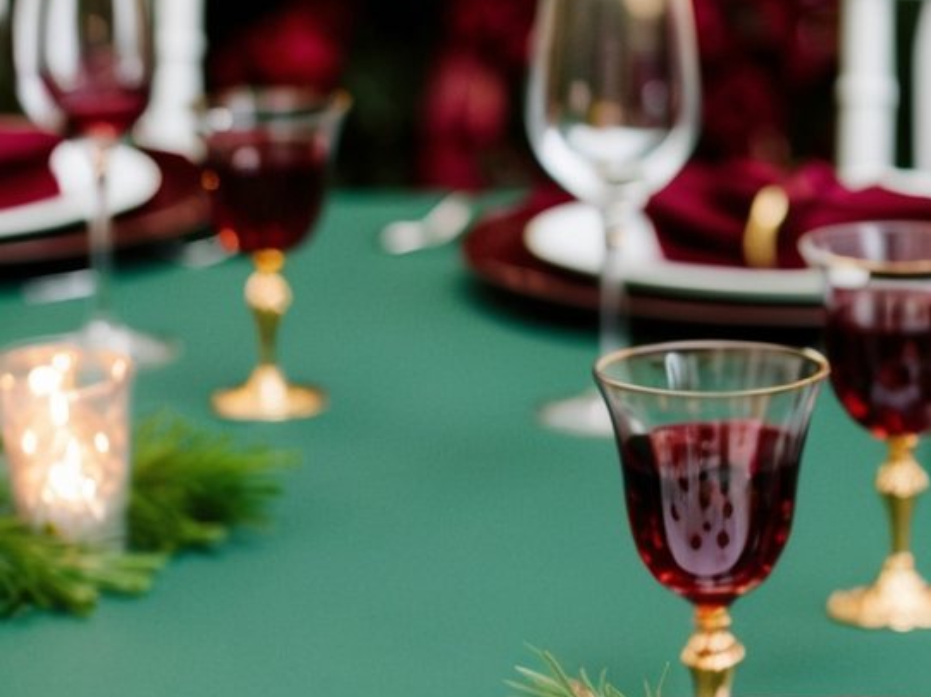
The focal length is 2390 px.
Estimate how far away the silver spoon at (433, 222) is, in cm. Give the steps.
Edges: (383, 250), (475, 206)
Actual size across the line of sight ≈ 6.9 cm
Size in the image = √((475 − 383)² + (250 − 206)²) = 102 px
Depth = focal length × actual size ÷ size in the image = 2390 × 6.9 ÷ 102 = 161.7 cm
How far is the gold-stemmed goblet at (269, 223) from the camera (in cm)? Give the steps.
Edges: (273, 89), (273, 423)
Actual size across the line of sight ≈ 17.4 cm
Size in the image = 423 − 89 = 334 px
Depth = focal length × actual size ÷ size in the image = 2390 × 17.4 ÷ 334 = 124.5 cm
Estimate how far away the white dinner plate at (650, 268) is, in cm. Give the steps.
Edges: (528, 222), (820, 294)
Actual size across the line of sight ≈ 17.2 cm
Size in the image = √((820 − 528)² + (294 − 222)²) = 301 px
Depth = focal length × actual size ÷ size in the image = 2390 × 17.2 ÷ 301 = 136.6 cm
